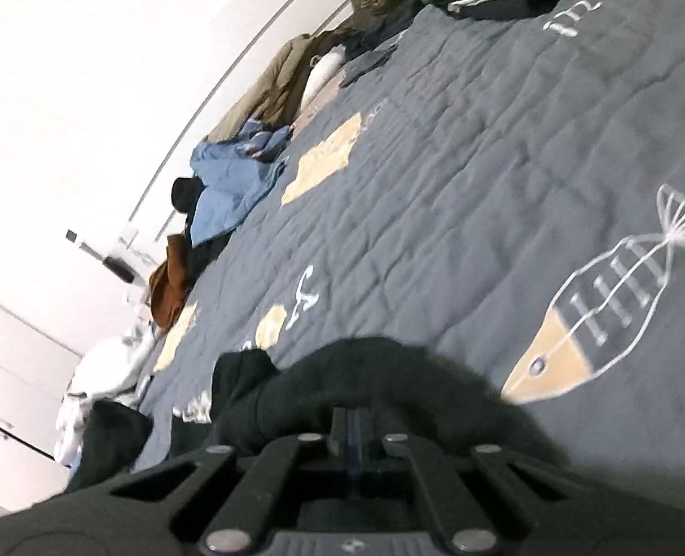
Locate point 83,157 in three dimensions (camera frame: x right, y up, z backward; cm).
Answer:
(-127.6, 62.8, -175.7)

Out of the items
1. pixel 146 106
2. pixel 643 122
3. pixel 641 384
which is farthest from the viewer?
pixel 146 106

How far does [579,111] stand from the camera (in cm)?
23.3

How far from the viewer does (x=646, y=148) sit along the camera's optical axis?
17.7 cm

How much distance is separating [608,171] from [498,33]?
0.28 metres

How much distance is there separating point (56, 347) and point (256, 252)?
2109 millimetres

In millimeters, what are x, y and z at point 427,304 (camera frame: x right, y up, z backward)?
(53, -16, -260)

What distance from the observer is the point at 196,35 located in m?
1.40

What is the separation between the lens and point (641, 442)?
0.12m

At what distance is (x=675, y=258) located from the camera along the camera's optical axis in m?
0.14

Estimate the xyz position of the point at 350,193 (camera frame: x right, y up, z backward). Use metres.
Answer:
(0.008, 0.089, -0.439)

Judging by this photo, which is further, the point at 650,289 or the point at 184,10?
the point at 184,10

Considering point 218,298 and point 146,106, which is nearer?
point 218,298

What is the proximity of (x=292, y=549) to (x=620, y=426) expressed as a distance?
139mm

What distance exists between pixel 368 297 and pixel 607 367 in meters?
0.19

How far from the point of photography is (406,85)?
0.50m

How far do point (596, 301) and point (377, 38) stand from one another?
825 mm

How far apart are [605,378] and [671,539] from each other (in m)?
0.12

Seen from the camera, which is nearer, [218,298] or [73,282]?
[218,298]

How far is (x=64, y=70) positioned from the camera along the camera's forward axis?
1450 millimetres

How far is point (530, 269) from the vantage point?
8.17 inches

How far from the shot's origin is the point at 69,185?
1851 mm

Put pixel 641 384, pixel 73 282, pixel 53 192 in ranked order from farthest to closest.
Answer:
pixel 73 282 → pixel 53 192 → pixel 641 384
